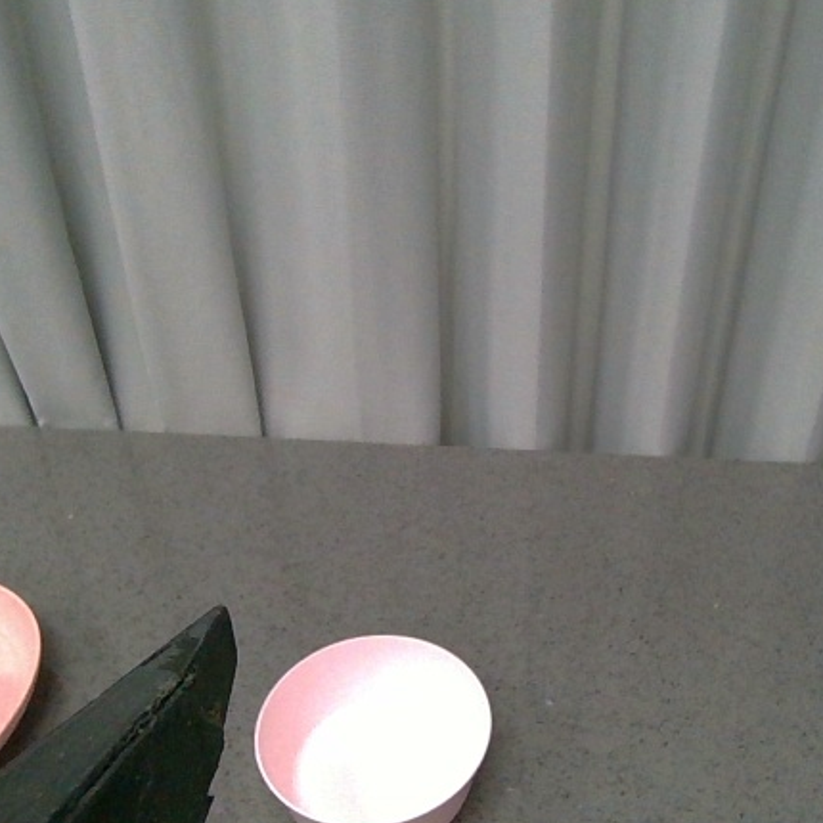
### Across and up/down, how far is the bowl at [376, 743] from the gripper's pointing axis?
0.063 metres to the left; 0.296 metres down

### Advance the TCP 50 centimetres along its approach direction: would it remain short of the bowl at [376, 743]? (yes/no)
no

